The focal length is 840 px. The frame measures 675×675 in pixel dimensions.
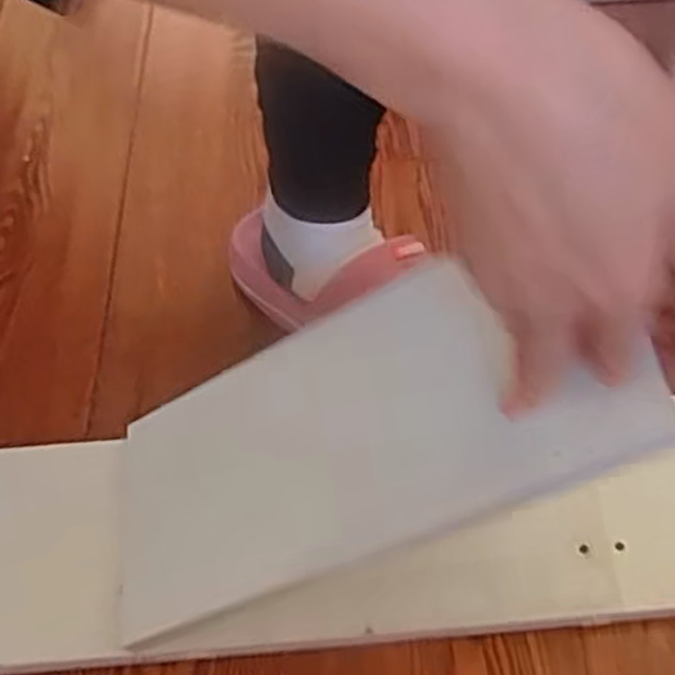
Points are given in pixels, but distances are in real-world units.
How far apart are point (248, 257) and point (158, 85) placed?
259mm

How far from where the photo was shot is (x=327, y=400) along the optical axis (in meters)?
0.457

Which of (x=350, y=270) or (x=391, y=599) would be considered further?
(x=350, y=270)

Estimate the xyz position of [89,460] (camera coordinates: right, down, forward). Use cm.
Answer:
(-14.9, 7.5, 50.4)

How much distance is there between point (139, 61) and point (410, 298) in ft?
1.583

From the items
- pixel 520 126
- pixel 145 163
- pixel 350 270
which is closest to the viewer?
pixel 520 126

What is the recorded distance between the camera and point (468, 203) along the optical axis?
257mm

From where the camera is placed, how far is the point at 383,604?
0.439 meters

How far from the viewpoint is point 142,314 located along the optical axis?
2.021ft

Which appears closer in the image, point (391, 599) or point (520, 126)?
point (520, 126)

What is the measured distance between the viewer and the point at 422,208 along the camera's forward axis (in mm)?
673

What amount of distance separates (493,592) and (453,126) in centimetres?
29.2

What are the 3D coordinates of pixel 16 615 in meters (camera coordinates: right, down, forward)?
(-0.182, 0.157, 0.458)

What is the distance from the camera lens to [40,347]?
0.599 metres

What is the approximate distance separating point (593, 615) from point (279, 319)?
0.277m

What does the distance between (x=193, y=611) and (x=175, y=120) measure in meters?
0.458

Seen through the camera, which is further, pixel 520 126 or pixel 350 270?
pixel 350 270

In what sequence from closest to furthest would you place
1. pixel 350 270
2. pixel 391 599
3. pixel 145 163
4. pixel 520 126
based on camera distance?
1. pixel 520 126
2. pixel 391 599
3. pixel 350 270
4. pixel 145 163

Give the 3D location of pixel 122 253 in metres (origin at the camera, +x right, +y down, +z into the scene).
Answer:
(-0.161, -0.058, 0.664)

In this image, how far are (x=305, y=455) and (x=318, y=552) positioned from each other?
0.054m

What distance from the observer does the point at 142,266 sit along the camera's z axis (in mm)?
650

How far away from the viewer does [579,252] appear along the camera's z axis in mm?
251

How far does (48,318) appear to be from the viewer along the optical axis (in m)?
0.621
